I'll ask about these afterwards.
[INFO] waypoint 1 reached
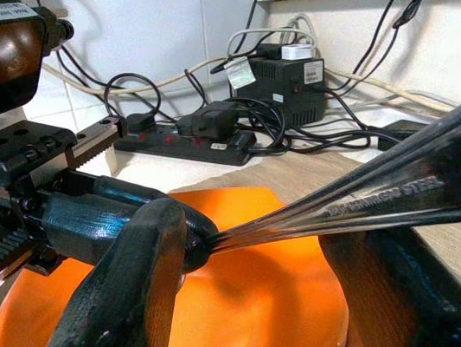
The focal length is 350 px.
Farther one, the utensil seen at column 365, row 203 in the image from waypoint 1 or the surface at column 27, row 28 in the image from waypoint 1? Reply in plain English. the surface at column 27, row 28 in the image from waypoint 1
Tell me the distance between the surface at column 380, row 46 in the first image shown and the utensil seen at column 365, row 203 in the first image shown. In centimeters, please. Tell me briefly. About 54.9 centimeters, straight-line.
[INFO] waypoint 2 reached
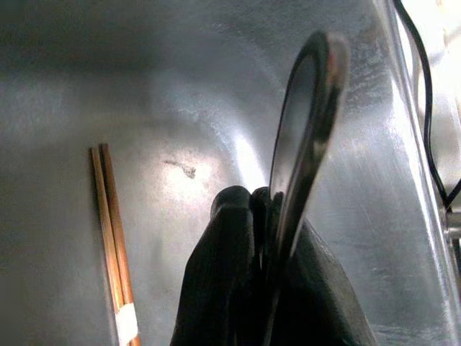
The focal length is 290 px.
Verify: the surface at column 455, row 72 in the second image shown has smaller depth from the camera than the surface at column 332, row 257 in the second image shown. no
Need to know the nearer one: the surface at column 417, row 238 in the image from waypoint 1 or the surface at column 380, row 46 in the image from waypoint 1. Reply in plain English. The surface at column 417, row 238 in the image from waypoint 1, I think.
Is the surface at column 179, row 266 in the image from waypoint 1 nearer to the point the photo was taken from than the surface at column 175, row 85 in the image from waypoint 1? yes
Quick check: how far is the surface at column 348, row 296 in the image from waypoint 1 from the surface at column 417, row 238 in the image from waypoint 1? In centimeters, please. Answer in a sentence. That's roughly 2.4 centimeters.
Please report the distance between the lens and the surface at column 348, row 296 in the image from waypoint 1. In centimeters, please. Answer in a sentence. The surface at column 348, row 296 in the image from waypoint 1 sits about 8.4 centimeters away.
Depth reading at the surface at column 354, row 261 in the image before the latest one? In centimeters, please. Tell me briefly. 7.8 centimeters, roughly.
